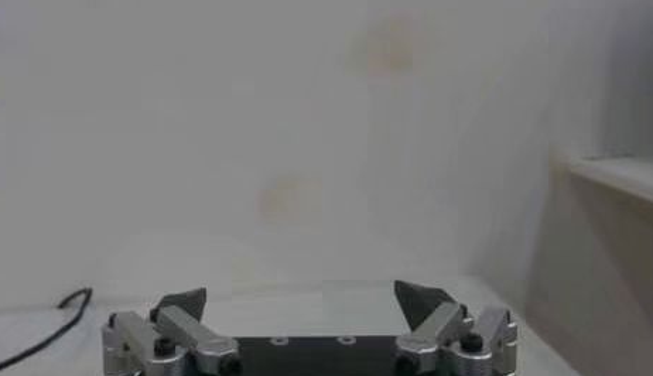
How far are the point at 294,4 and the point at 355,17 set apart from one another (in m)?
0.078

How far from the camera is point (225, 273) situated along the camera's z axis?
0.641 meters

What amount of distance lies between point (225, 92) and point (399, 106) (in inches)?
8.97

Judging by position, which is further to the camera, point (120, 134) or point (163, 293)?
point (163, 293)

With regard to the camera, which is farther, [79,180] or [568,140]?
[568,140]

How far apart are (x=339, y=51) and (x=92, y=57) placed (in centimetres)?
30.9

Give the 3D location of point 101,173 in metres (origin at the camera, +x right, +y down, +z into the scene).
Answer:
(-0.296, -0.019, 0.583)

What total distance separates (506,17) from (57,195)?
0.630 m

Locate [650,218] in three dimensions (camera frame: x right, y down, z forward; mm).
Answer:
(472, 44, 726)

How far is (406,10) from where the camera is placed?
0.597 m

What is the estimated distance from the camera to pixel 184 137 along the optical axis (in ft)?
1.933

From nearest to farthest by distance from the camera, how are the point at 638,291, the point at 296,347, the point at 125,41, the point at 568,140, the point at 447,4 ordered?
the point at 296,347 → the point at 125,41 → the point at 447,4 → the point at 568,140 → the point at 638,291

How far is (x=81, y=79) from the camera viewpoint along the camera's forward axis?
1.810 ft

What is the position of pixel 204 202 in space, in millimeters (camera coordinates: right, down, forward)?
(-165, 20, 614)

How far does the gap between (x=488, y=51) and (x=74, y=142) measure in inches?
21.66

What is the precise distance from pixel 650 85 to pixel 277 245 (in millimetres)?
556

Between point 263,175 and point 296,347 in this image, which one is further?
point 263,175

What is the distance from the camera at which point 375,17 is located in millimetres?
593

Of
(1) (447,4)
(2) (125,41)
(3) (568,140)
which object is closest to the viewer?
(2) (125,41)

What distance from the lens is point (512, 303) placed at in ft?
2.373

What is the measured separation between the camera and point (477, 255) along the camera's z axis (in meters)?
0.695

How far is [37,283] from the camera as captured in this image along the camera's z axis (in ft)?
1.985

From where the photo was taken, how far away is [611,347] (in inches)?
30.21
